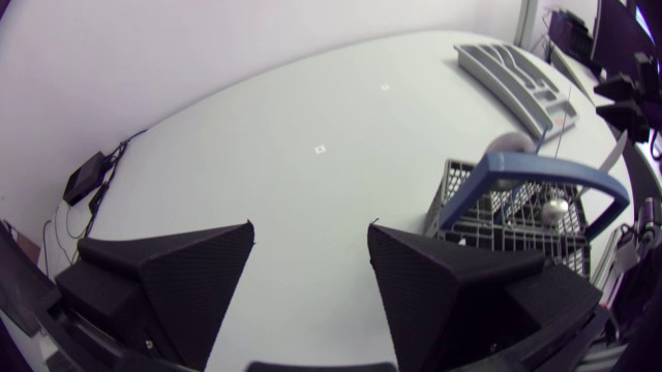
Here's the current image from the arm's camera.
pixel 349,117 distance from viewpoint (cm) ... 47.0
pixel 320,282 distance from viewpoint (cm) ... 28.9
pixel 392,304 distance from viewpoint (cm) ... 7.2
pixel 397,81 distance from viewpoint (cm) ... 52.4
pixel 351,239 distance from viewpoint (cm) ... 32.0
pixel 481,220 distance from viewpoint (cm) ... 18.3
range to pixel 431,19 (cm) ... 69.4
